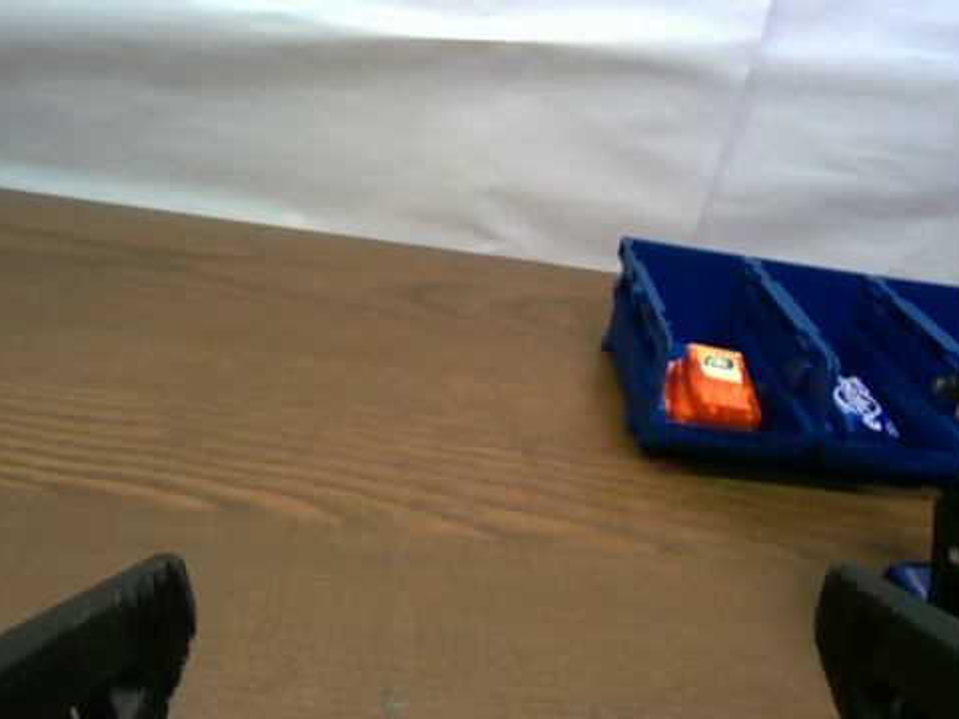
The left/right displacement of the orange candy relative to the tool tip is 11.1 cm right.
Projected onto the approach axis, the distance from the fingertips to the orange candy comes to 27.1 cm.
